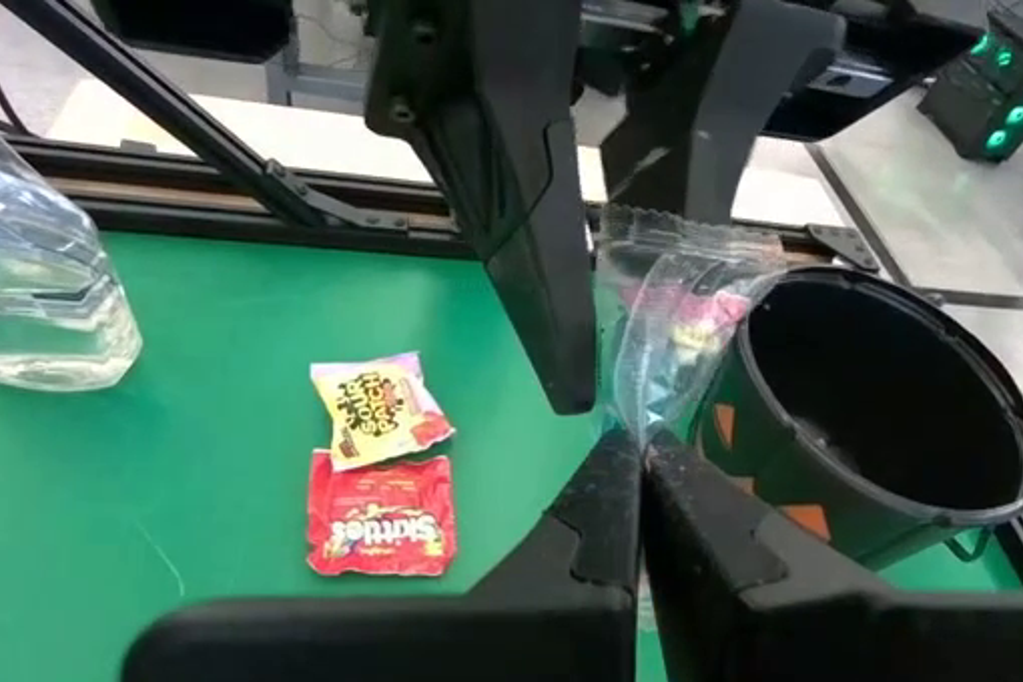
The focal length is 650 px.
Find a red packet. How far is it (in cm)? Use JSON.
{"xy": [380, 510], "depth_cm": 36.8}
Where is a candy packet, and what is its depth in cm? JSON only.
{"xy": [384, 410], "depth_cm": 39.8}
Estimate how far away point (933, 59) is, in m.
0.161
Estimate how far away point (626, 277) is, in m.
0.120
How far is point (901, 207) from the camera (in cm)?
260.9
